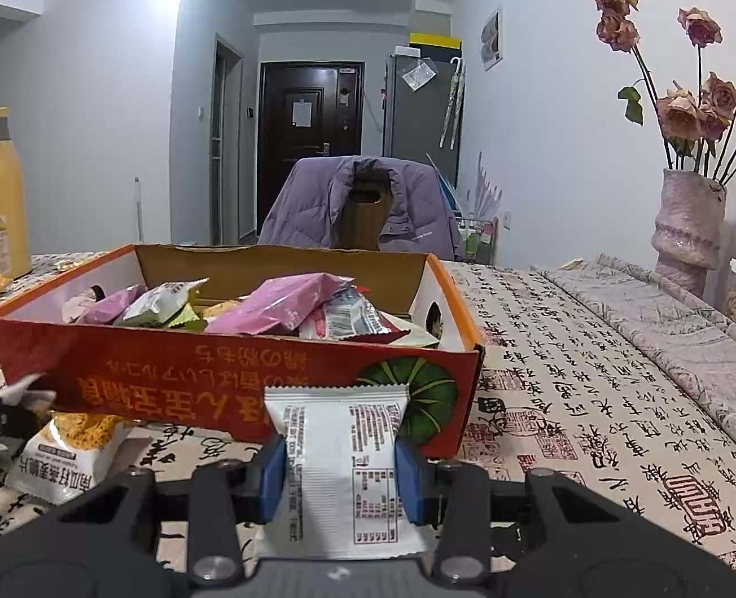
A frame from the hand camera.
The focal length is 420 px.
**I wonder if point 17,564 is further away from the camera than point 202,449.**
no

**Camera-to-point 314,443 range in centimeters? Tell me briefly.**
From where the picture was taken, point 314,443 is about 13 cm away.

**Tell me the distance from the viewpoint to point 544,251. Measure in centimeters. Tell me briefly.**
The depth of point 544,251 is 147 cm.

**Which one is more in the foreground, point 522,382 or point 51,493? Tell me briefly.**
Between point 522,382 and point 51,493, the one that comes first in depth is point 51,493.

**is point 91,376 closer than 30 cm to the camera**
yes

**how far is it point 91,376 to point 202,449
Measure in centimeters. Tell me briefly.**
The vector from point 91,376 to point 202,449 has a length of 8 cm.

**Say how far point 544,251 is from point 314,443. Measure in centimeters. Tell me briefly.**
The Euclidean distance from point 544,251 to point 314,443 measures 152 cm.

